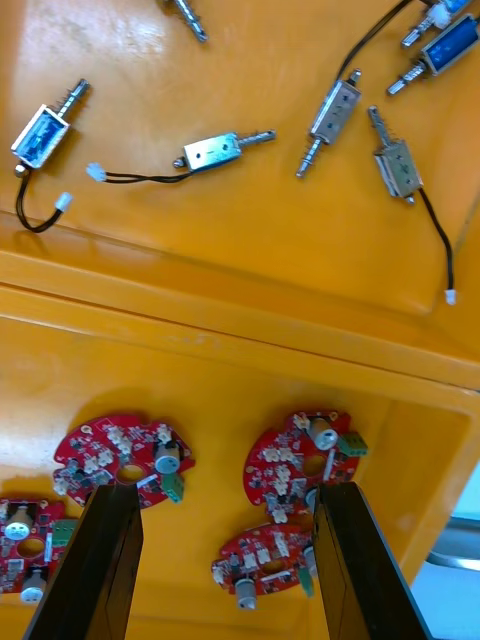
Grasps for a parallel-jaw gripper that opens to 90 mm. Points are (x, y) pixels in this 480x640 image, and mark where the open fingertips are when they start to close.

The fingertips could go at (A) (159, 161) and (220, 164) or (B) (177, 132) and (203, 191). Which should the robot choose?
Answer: B

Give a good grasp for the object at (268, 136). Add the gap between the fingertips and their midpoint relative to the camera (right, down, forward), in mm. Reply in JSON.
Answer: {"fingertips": [[197, 120], [220, 187]], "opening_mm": 37, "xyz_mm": [-12, -87, 220]}

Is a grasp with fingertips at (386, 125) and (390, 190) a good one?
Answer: No

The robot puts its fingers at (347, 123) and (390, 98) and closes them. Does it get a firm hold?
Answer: No

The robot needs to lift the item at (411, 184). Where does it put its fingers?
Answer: [[361, 175], [416, 142]]

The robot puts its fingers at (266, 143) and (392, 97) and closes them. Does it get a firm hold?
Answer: No

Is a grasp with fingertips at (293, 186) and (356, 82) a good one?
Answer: Yes

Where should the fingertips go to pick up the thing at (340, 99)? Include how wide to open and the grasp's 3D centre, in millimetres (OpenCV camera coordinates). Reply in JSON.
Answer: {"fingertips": [[291, 115], [346, 149]], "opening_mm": 37, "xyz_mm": [51, -100, 221]}

